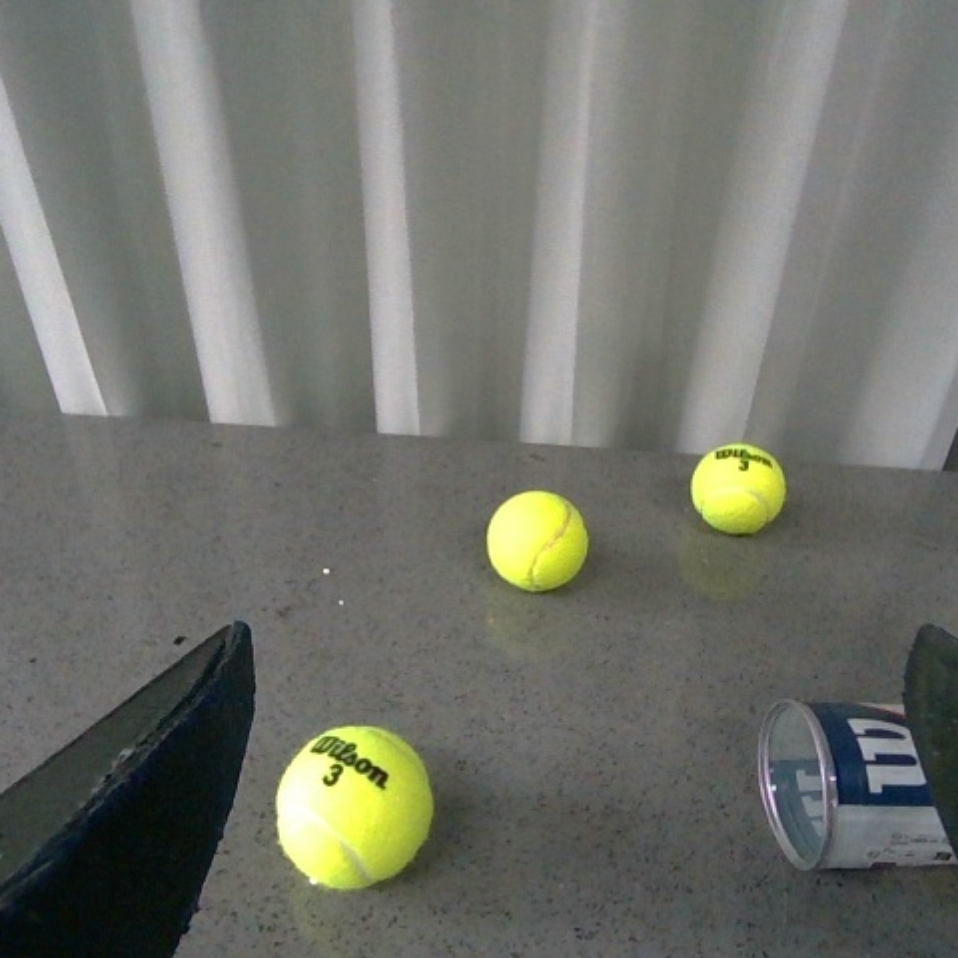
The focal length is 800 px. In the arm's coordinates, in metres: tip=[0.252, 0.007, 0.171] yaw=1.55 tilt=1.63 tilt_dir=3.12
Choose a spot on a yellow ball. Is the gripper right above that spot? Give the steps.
Yellow ball: at (352, 799)
Where the gripper would land: below the image
Error right in the image ≈ -0.063 m
Error up in the image ≈ 0.151 m
Image right, in the arm's axes = (cos(yaw), sin(yaw)) = (cos(1.55), sin(1.55)) = (0.021, 1.000)
Image up, in the arm's axes = (-sin(yaw), cos(yaw)) = (-1.000, 0.021)
Move = error right · image right + error up · image up = -0.063 · (0.021, 1.000) + 0.151 · (-1.000, 0.021) = (-0.152, -0.060) m
Goal = tip + move = (0.252, 0.007) + (-0.152, -0.060) = (0.100, -0.053) m
Distance to move = √((-0.152)² + (-0.060)²) = 0.163 m
Lined up (within 0.02 m)? 0.163 ≥ 0.02, so no
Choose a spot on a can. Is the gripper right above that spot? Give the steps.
Can: at (845, 793)
Where the gripper would land: below the image
Error right in the image ≈ 0.137 m
Error up in the image ≈ 0.151 m
Image right, in the arm's axes = (cos(yaw), sin(yaw)) = (cos(1.55), sin(1.55)) = (0.021, 1.000)
Image up, in the arm's axes = (-sin(yaw), cos(yaw)) = (-1.000, 0.021)
Move = error right · image right + error up · image up = 0.137 · (0.021, 1.000) + 0.151 · (-1.000, 0.021) = (-0.148, 0.140) m
Goal = tip + move = (0.252, 0.007) + (-0.148, 0.140) = (0.104, 0.147) m
Distance to move = √((-0.148)² + 0.140²) = 0.204 m
Lined up (within 0.02 m)? 0.204 ≥ 0.02, so no
